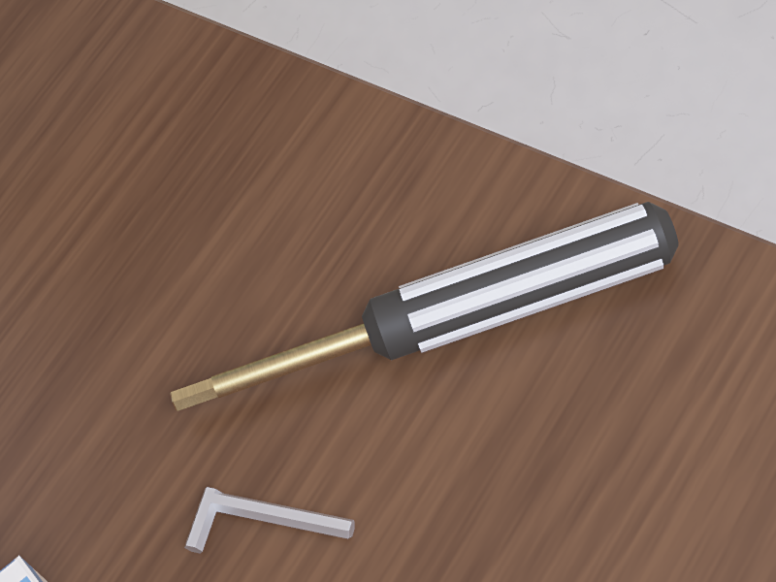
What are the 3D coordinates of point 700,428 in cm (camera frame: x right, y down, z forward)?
(6.7, 2.9, 35.9)

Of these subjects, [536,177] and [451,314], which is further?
[536,177]

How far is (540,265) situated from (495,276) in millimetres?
10

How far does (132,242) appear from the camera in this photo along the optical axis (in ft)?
1.352

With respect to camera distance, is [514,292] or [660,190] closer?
[514,292]

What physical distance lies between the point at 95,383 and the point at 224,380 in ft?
0.122

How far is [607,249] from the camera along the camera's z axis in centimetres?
36.7

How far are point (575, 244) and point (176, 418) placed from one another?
0.100 m

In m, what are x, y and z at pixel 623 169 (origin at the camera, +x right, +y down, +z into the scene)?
(0.156, -0.081, 1.111)

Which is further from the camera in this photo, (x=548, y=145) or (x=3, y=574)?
(x=548, y=145)

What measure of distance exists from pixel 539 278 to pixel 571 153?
30.21 inches

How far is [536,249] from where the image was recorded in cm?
37.0

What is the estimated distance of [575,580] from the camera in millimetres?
348

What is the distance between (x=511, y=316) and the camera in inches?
14.64

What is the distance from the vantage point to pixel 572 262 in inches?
14.47

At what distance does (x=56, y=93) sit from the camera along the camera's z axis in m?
0.440

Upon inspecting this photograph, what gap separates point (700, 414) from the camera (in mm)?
360
